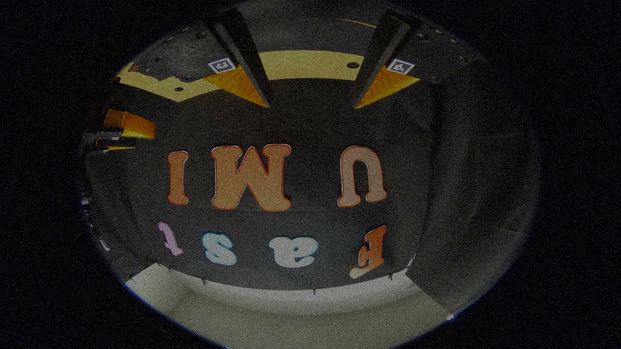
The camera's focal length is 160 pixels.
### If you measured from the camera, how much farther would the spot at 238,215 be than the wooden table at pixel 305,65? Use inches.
About 5 inches.

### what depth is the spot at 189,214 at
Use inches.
About 25 inches.

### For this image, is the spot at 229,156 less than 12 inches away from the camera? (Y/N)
N.

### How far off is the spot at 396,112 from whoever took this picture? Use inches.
About 29 inches.

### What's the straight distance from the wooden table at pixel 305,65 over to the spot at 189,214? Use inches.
About 40 inches.

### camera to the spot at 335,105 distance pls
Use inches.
About 28 inches.

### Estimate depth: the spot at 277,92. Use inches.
About 26 inches.

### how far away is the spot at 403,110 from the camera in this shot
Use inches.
About 28 inches.

